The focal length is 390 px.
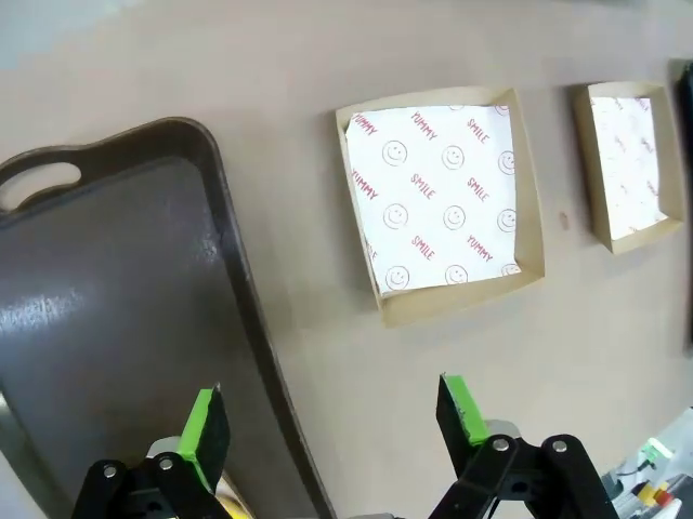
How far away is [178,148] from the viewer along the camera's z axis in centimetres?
23.2

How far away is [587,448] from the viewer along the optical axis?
36.0 cm

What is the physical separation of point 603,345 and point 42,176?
517 millimetres

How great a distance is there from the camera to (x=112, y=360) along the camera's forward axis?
25.3cm

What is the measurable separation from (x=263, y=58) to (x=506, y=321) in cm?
27.4

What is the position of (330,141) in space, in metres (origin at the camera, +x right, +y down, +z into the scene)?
(-0.006, -0.085, 0.255)

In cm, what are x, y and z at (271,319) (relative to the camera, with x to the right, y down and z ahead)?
(-4.8, 3.7, 27.0)

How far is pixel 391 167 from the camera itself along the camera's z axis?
263 millimetres

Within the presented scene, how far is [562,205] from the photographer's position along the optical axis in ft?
0.96

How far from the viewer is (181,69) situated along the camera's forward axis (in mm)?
229

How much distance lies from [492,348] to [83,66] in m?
0.39

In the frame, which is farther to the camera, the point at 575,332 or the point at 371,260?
the point at 575,332

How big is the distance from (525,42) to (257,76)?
22.0 centimetres

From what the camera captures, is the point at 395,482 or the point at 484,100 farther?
the point at 395,482

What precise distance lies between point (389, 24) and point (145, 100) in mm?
180

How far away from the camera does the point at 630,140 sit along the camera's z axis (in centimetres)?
29.3

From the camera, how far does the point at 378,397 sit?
29.5 centimetres

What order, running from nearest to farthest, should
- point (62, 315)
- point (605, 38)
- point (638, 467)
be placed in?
1. point (62, 315)
2. point (605, 38)
3. point (638, 467)

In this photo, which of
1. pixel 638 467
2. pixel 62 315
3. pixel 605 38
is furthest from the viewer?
pixel 638 467

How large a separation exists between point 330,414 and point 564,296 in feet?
0.74

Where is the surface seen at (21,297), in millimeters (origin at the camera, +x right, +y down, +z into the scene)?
(-245, 23, 231)

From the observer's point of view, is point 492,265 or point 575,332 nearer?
point 492,265

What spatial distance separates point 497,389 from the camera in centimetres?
31.5
